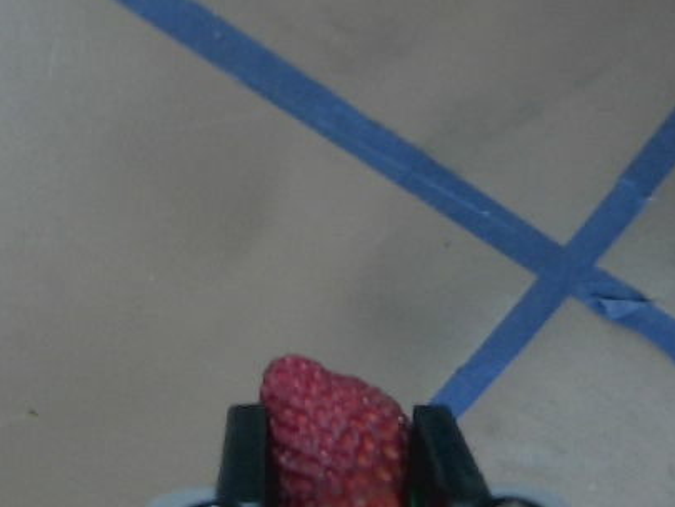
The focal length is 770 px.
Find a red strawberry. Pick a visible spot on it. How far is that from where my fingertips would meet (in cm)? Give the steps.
Where the fingertips would meet: at (339, 455), depth ≈ 16.0 cm
Red strawberry: at (339, 432), depth ≈ 13.9 cm
Ahead = object depth - fingertip depth = 13.9 - 16.0 = -2.1 cm
Right of the fingertips ≈ -0.2 cm
Down from the fingertips ≈ -1.2 cm
Total distance = √(ahead² + right² + down²) = √((-2.1)² + (-0.2)² + (-1.2)²) = 2.4 cm
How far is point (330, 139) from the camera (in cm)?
18.3
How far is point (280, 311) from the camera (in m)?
0.198
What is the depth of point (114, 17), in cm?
17.2
